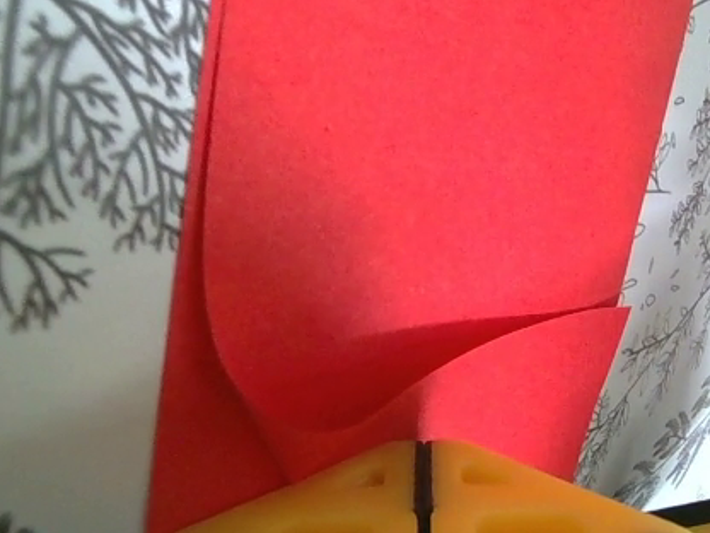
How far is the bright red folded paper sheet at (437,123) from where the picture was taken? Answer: 82 mm
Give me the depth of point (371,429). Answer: 89 mm
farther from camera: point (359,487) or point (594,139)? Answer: point (594,139)
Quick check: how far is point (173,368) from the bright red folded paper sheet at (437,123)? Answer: 42 mm
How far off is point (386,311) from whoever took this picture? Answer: 84 mm
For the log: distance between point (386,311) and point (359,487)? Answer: 21 mm
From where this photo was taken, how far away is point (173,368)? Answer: 65 mm
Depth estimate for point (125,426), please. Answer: 63 mm
